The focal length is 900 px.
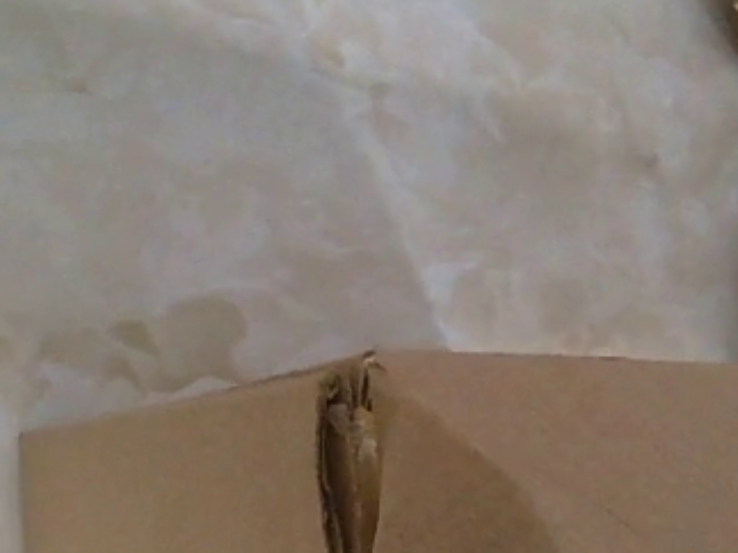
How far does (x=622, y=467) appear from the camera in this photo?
0.314 feet

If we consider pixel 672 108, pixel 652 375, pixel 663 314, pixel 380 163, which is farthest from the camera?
pixel 672 108

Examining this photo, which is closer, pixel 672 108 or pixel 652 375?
pixel 652 375

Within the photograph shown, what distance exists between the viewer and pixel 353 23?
309 mm

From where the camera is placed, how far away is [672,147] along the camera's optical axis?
39.2 centimetres

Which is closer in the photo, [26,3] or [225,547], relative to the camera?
[225,547]

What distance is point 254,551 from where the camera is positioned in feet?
0.395

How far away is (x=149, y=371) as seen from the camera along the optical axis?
0.816 ft

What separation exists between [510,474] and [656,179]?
12.69 inches

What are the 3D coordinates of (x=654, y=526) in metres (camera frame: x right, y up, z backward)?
(0.028, -0.024, -0.086)

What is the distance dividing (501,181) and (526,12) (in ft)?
0.233

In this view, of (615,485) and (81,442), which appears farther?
(81,442)

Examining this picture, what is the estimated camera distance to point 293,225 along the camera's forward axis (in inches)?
11.12

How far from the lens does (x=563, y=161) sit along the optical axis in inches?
13.89

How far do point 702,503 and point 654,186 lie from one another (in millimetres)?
304

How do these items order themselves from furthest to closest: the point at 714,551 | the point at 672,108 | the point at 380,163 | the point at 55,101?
the point at 672,108 > the point at 380,163 > the point at 55,101 > the point at 714,551

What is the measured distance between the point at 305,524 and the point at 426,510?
0.029 meters

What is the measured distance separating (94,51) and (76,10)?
0.012 metres

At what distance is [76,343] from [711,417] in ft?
0.566

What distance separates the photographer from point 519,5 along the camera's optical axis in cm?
35.5

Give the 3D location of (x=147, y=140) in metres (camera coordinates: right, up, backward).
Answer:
(-0.063, 0.038, -0.261)

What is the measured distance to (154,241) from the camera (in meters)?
0.257

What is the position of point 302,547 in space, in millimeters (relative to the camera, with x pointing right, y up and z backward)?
(-8, -34, -110)
